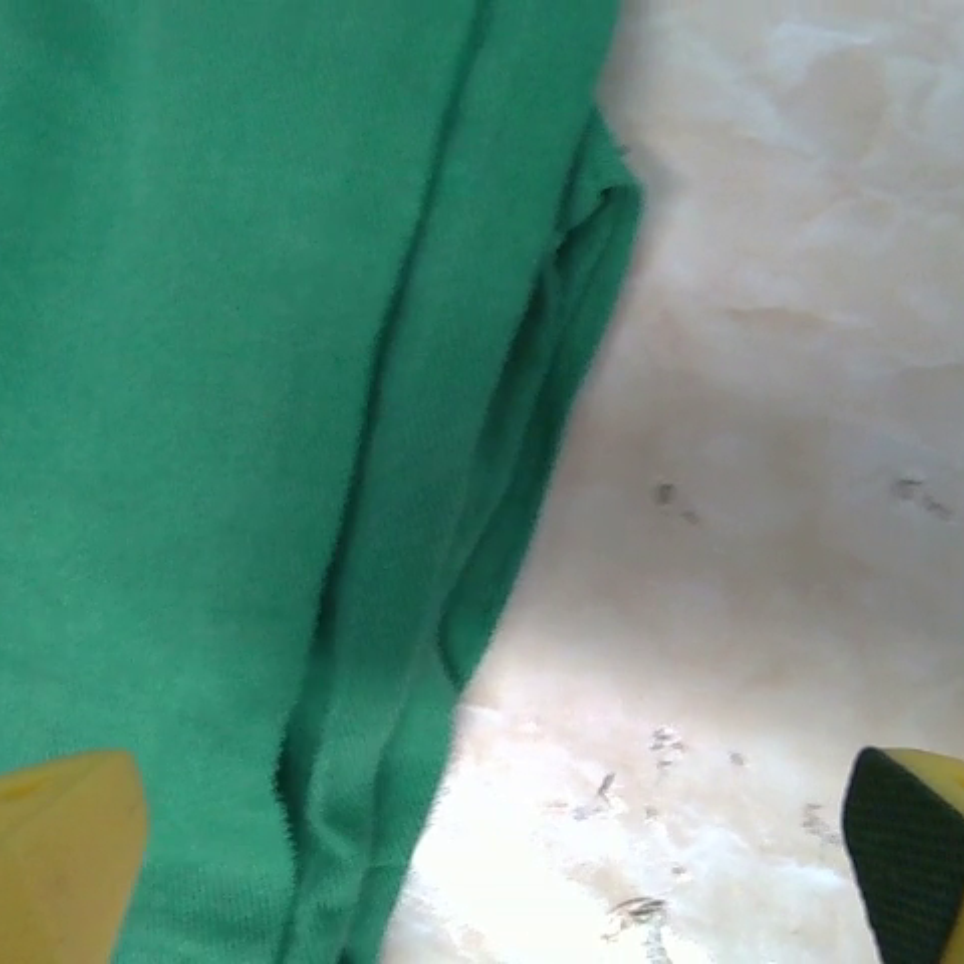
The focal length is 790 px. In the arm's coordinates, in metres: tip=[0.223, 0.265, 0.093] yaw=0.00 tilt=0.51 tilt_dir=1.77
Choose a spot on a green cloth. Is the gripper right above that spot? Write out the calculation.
Green cloth: at (235, 290)
Where the gripper would land: (540, 663)
Gap right in the picture ≈ -0.067 m
Gap up in the picture ≈ 0.084 m
Picture right, in the arm's axes = (cos(yaw), sin(yaw)) = (cos(0.00), sin(0.00)) = (1.000, 0.000)
Picture up, in the arm's axes = (-sin(yaw), cos(yaw)) = (0.000, 1.000)
Move = gap right × picture right + gap up × picture up = -0.067 × (1.000, 0.000) + 0.084 × (0.000, 1.000) = (-0.067, 0.084) m
Target = tip + move = (0.223, 0.265) + (-0.067, 0.084) = (0.156, 0.349) m
Length of the move = √((-0.067)² + 0.084²) = 0.107 m
Lined up (within 0.02 m)? 0.107 ≥ 0.02, so no
